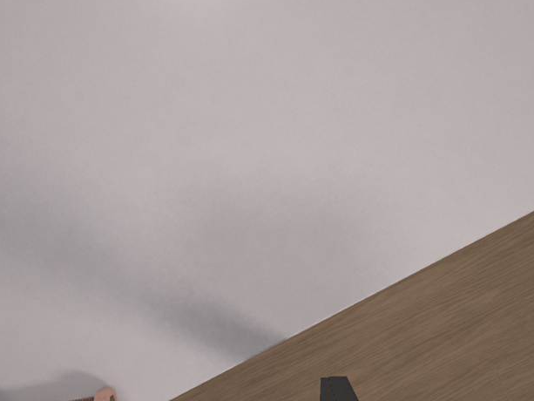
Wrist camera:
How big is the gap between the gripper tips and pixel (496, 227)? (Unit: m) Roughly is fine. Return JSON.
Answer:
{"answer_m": 0.11}
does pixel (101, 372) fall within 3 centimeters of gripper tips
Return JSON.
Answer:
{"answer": true}
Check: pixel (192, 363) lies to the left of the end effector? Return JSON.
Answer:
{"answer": false}
